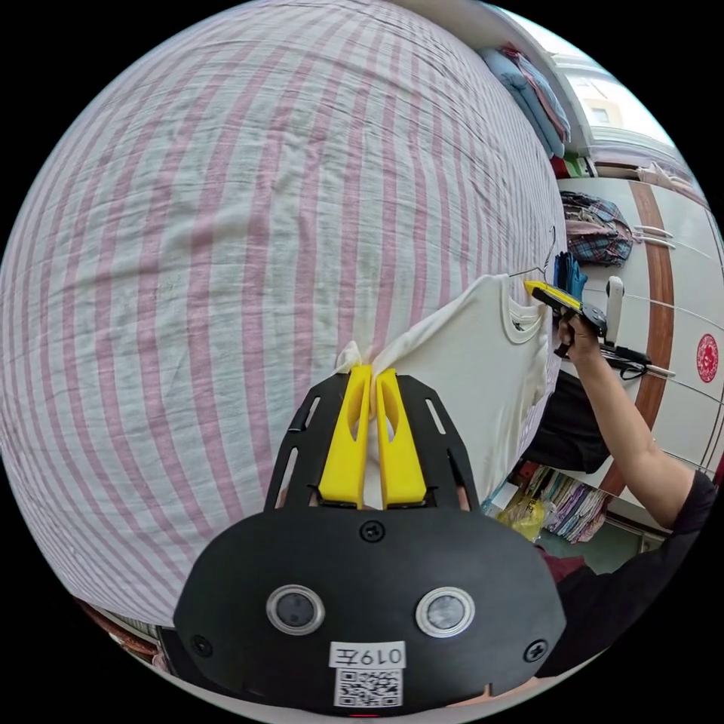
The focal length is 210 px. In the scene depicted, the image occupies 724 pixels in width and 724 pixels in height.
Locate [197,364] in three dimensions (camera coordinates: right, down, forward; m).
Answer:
(-0.138, -0.003, 0.141)

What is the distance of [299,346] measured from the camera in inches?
7.52

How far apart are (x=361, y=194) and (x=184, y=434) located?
0.29m

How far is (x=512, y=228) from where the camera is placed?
36.4 cm

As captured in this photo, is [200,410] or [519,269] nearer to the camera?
[200,410]

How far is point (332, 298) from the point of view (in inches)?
7.77

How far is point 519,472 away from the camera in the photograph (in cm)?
216.1

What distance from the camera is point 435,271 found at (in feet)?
0.82

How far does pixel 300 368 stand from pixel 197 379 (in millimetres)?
94

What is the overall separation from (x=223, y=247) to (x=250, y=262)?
0.086 feet

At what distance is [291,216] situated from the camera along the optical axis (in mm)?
156

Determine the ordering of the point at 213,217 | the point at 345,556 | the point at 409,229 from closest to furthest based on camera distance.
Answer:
the point at 345,556 < the point at 213,217 < the point at 409,229

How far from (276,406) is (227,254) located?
0.463 ft

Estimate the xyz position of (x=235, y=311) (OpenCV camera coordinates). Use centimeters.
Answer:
(-10.7, -4.7, 15.2)

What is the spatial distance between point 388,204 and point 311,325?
165 mm

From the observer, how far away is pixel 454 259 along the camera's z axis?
0.876ft

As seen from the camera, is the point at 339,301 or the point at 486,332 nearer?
the point at 339,301

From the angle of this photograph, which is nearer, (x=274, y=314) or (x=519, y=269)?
(x=274, y=314)

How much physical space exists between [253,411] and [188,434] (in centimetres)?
6.6

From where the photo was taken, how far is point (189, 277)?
0.403 ft

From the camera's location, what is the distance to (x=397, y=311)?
0.783 ft

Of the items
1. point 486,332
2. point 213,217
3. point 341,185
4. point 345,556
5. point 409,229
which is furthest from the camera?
point 486,332

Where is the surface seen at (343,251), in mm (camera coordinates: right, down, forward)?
(-22, -115, 191)
